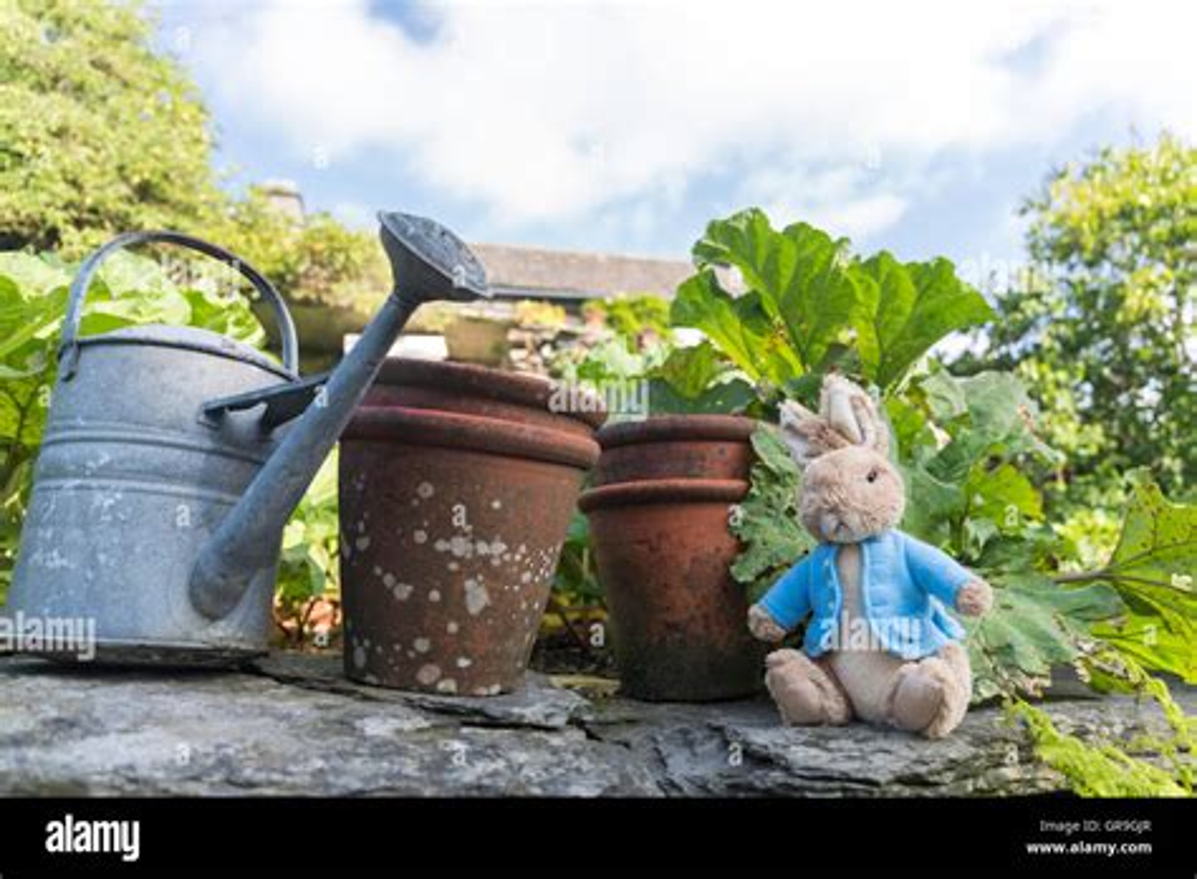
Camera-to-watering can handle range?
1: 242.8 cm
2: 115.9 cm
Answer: 2
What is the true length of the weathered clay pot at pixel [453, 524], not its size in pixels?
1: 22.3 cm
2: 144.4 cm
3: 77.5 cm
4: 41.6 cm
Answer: 1
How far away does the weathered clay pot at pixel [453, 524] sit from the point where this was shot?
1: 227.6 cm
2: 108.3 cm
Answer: 2
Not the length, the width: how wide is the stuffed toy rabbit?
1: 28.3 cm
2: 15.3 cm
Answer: 2
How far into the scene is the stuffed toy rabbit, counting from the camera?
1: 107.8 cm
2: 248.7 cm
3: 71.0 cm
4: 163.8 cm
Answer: 1
